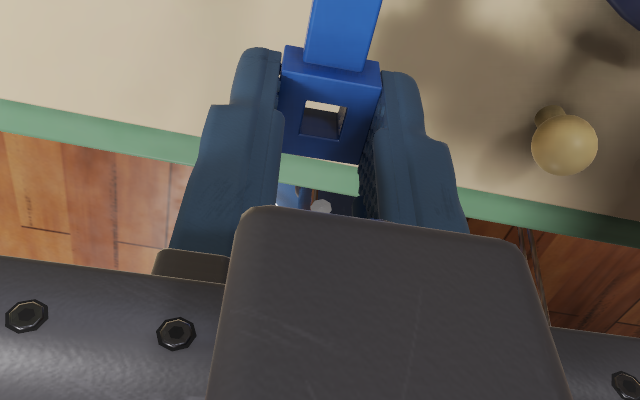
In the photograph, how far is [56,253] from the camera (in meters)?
1.543

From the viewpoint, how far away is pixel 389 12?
21.6 cm

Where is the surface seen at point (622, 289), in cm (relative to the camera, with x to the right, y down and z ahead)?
(89.1, 26.4, 161.8)

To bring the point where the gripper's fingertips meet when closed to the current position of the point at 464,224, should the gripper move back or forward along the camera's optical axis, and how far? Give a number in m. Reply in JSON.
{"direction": "back", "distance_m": 0.048}

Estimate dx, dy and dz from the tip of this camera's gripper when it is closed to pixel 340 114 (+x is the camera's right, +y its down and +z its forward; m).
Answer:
(0.005, 0.003, -0.001)

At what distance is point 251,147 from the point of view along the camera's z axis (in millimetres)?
112

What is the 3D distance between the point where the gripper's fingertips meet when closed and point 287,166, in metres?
0.127

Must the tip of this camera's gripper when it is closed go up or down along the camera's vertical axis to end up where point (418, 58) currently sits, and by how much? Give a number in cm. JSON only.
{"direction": "up", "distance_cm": 3.2}

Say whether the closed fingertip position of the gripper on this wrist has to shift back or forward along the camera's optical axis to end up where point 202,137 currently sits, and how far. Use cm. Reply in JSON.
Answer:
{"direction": "back", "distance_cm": 4.3}

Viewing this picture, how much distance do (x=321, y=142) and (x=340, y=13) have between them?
35 mm

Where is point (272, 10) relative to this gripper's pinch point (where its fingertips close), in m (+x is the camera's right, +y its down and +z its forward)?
(-0.019, -0.047, 0.060)

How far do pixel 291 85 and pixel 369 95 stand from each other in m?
0.020

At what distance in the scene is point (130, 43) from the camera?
0.226 meters

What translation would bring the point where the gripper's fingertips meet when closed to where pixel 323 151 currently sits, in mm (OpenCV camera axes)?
(0, 14, -2)

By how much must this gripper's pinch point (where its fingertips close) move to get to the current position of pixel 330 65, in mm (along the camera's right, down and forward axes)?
(2, -7, -15)

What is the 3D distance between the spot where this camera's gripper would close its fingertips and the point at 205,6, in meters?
0.089

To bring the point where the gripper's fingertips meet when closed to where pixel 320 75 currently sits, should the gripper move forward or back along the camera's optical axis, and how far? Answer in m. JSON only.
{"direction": "back", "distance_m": 0.018}

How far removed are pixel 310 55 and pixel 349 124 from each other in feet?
0.069

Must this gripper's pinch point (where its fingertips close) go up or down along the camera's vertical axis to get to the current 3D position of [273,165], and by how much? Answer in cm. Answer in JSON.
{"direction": "down", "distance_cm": 2.0}

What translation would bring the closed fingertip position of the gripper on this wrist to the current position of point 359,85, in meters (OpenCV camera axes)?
(0.009, -0.001, -0.017)
